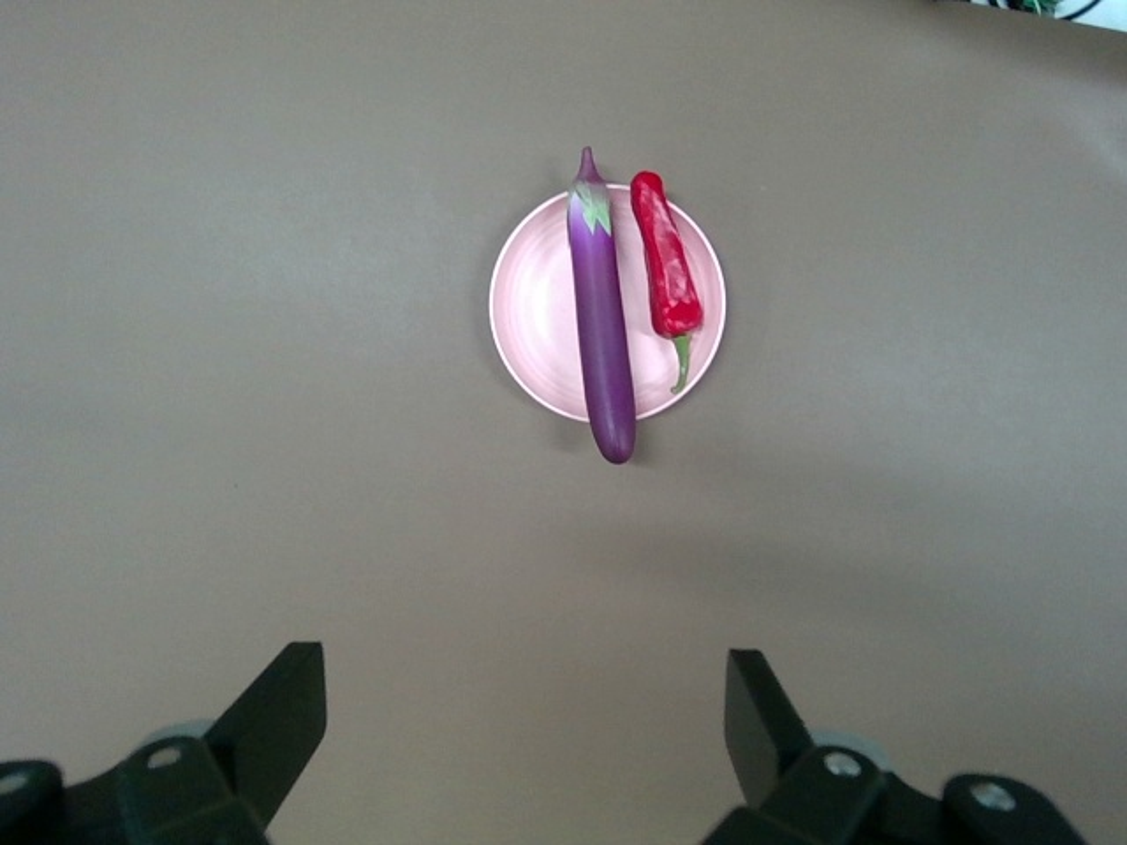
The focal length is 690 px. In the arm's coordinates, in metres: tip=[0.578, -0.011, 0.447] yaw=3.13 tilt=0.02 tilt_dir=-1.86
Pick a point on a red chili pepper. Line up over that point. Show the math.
Red chili pepper: at (675, 307)
Spot straight below the gripper: (556, 463)
Error right in the image ≈ 0.099 m
Error up in the image ≈ 0.131 m
Image right, in the arm's axes = (cos(yaw), sin(yaw)) = (cos(3.13), sin(3.13)) = (-1.000, 0.012)
Image up, in the arm's axes = (-sin(yaw), cos(yaw)) = (-0.012, -1.000)
Move = error right × image right + error up × image up = 0.099 × (-1.000, 0.012) + 0.131 × (-0.012, -1.000) = (-0.101, -0.130) m
Goal = tip + move = (0.578, -0.011) + (-0.101, -0.130) = (0.477, -0.141) m
Distance to move = √((-0.101)² + (-0.130)²) = 0.165 m
Lined up to begin with (within 0.02 m)? 0.165 ≥ 0.02, so no
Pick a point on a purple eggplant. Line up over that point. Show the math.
Purple eggplant: at (604, 356)
Spot straight below the gripper: (556, 463)
Error right in the image ≈ 0.041 m
Error up in the image ≈ 0.092 m
Image right, in the arm's axes = (cos(yaw), sin(yaw)) = (cos(3.13), sin(3.13)) = (-1.000, 0.012)
Image up, in the arm's axes = (-sin(yaw), cos(yaw)) = (-0.012, -1.000)
Move = error right × image right + error up × image up = 0.041 × (-1.000, 0.012) + 0.092 × (-0.012, -1.000) = (-0.042, -0.092) m
Goal = tip + move = (0.578, -0.011) + (-0.042, -0.092) = (0.536, -0.103) m
Distance to move = √((-0.042)² + (-0.092)²) = 0.101 m
Lined up to begin with (within 0.02 m)? 0.101 ≥ 0.02, so no
